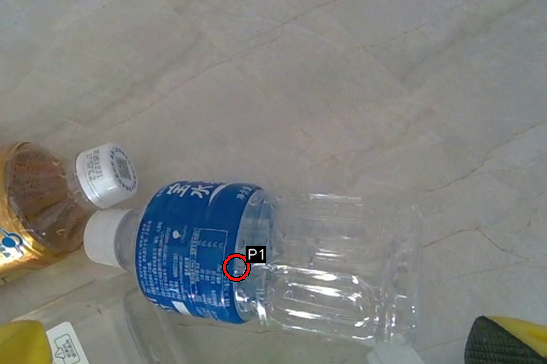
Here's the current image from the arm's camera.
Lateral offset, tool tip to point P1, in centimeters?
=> left by 0.8 cm
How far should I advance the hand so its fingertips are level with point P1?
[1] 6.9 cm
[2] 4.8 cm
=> [1] 6.9 cm
